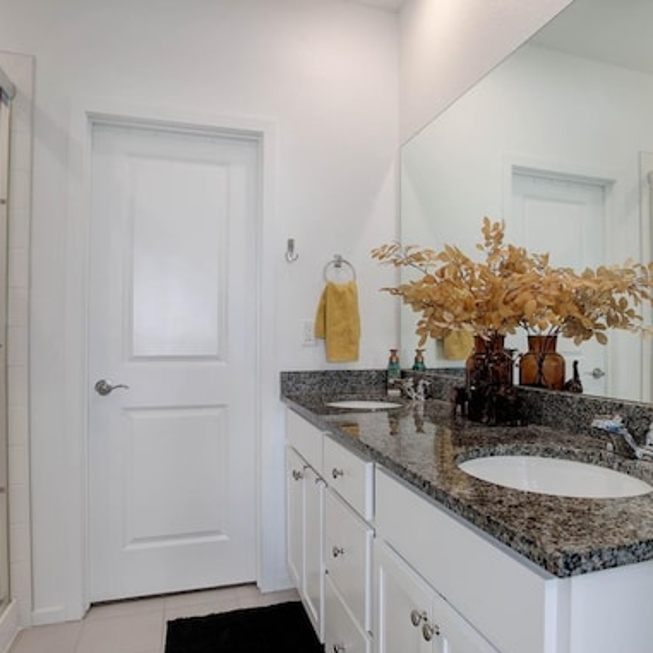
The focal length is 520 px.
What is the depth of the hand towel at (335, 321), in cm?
228.9
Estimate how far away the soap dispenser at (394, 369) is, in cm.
237.9
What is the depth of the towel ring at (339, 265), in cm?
239.1
